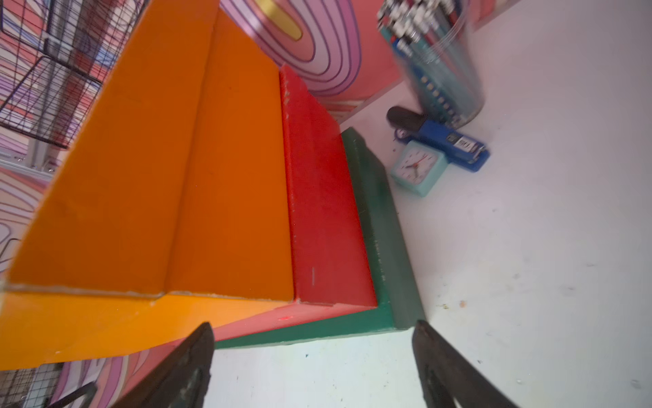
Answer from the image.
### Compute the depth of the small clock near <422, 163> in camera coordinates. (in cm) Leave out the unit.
34.7

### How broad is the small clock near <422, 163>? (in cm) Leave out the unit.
6.4

